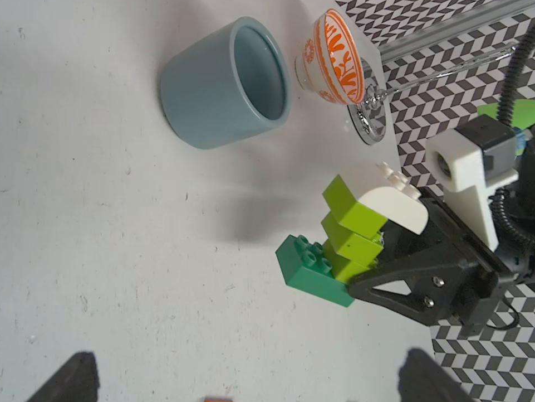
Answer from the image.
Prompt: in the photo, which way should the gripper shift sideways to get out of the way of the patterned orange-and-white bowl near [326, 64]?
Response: Left

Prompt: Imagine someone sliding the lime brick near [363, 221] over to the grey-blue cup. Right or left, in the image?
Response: Left

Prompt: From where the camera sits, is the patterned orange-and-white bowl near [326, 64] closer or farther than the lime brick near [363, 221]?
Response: Farther

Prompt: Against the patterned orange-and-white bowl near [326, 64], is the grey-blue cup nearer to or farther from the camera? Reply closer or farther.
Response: Closer

